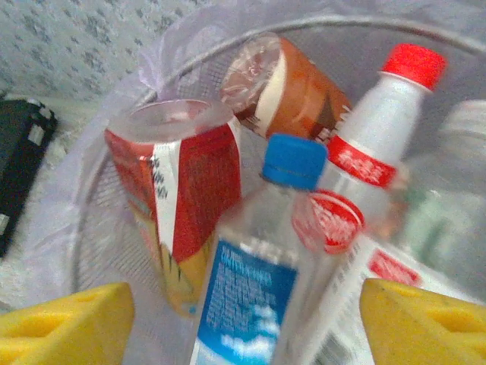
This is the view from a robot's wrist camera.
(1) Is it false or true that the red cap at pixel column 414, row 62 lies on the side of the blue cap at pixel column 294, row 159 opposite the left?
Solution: true
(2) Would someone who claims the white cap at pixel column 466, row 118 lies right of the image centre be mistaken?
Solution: no
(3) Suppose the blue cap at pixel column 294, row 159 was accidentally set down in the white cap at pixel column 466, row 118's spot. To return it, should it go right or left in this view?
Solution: left
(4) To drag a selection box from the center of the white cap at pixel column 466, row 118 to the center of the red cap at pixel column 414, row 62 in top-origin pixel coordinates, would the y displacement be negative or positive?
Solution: negative
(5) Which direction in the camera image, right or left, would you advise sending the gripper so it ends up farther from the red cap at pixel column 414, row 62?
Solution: left
